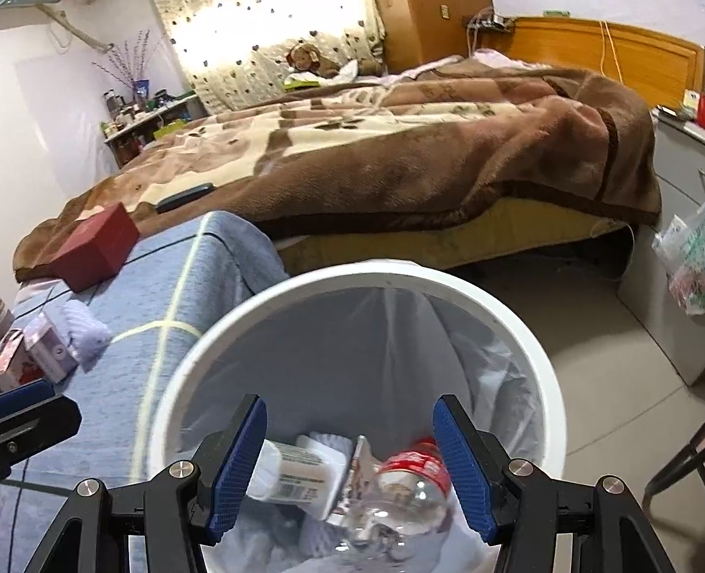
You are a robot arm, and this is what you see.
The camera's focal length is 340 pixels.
which of the point at <587, 432> and the point at <241, 99> does the camera see from farther away
The point at <241, 99>
Give the pixel coordinates of a white trash bin.
<530, 350>
Find the distance between the point at <447, 305> and the camera. I need it in millimetres.
~229 mm
